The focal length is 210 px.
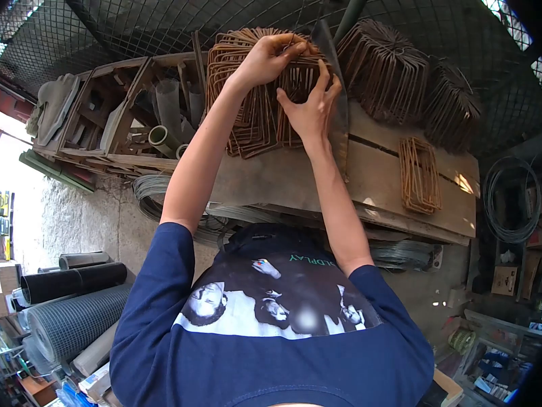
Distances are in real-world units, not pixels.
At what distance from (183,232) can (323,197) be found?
24.2 centimetres

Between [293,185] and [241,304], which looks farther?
[293,185]

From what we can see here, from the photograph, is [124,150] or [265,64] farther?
[124,150]

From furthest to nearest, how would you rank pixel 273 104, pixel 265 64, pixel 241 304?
1. pixel 273 104
2. pixel 265 64
3. pixel 241 304

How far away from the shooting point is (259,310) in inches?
8.59

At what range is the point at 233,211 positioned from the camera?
2.695ft

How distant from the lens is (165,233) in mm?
255

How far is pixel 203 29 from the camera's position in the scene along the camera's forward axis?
719 mm

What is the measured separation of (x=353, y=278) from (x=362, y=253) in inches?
2.48

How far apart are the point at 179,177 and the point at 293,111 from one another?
21.5cm

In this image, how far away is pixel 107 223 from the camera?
145.0 cm

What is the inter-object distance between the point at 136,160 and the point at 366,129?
0.83 metres

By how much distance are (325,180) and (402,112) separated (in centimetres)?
36.9

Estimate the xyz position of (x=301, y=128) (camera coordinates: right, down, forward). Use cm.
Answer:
(5.2, -12.6, 33.6)

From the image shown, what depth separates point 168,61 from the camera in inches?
30.35

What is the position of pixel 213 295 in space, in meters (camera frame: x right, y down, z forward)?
(-0.071, 0.116, 0.237)

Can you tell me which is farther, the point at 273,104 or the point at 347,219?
the point at 273,104

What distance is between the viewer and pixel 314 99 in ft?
1.03

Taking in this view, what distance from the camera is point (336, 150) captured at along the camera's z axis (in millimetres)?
489

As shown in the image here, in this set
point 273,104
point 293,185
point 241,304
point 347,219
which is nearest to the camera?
point 241,304

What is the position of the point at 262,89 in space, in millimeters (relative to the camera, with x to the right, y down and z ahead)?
(-15, -226, 371)

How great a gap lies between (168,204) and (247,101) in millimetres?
280

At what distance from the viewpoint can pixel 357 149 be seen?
51.0 centimetres
